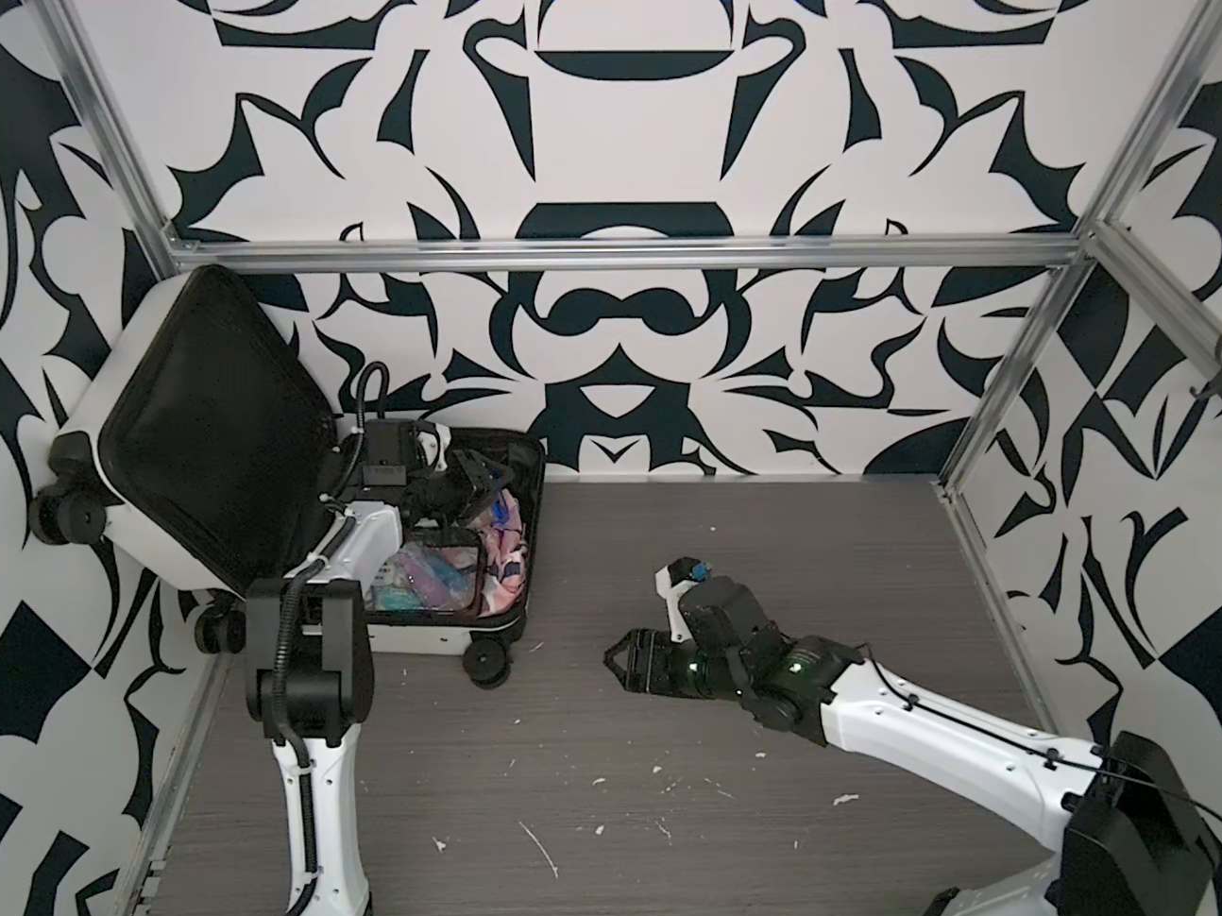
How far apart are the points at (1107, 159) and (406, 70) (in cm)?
86.3
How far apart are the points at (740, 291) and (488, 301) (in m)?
0.36
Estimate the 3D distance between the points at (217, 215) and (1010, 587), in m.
1.27
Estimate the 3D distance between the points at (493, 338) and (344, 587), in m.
0.59
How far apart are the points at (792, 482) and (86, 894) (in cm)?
115.2
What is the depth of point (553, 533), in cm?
119.8
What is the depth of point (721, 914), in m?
0.81
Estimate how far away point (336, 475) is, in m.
1.12
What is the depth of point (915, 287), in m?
1.04
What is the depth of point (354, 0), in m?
0.76
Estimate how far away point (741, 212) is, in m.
0.94
